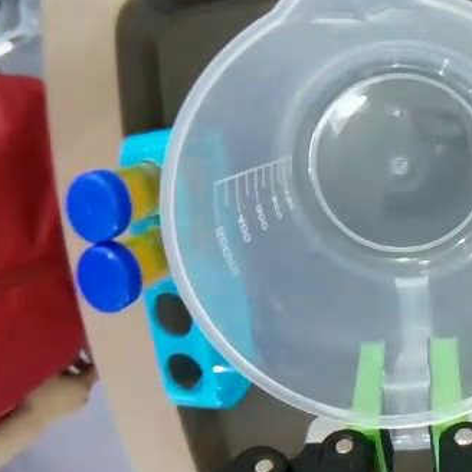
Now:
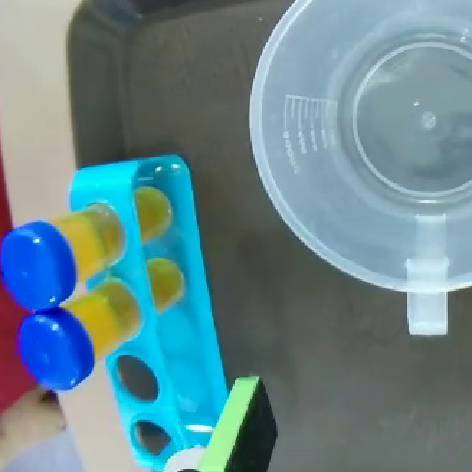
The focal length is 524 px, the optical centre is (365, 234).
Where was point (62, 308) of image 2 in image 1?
[117, 242]
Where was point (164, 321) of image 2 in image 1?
hidden
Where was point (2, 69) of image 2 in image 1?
[51, 58]
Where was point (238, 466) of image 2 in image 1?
on the gripper
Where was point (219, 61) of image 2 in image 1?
hidden
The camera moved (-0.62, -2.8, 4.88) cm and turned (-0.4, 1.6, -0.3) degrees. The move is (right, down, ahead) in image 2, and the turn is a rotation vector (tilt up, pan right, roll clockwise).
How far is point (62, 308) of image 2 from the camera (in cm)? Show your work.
In image 1: (117, 242)
Lens distortion: too large to triangulate
Depth by eye ≈ 18.2 cm
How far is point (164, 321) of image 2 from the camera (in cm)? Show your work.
In image 1: hidden, so can't triangulate
Depth by eye ≈ 24.9 cm
